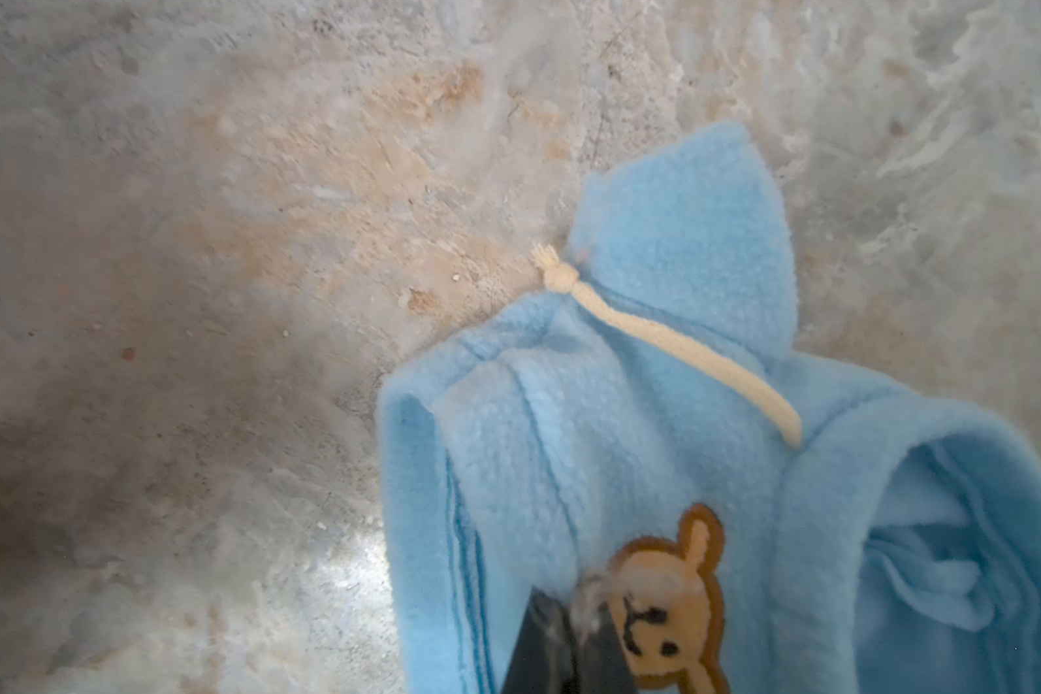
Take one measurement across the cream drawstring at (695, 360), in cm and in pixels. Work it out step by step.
True size ≈ 8.4 cm
Endpoints: (532, 254), (800, 428)
Size in pixels = √((800 − 532)² + (428 − 254)²) = 320 px
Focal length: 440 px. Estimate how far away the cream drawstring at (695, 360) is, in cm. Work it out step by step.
Depth = focal length × true size / size in pixels = 440 × 8.4 / 320 = 11.6 cm
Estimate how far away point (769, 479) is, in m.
0.103
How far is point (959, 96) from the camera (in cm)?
13.7
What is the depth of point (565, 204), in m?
0.134
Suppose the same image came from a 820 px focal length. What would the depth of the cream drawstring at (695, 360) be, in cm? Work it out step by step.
Depth = focal length × true size / size in pixels = 820 × 8.4 / 320 = 21.5 cm
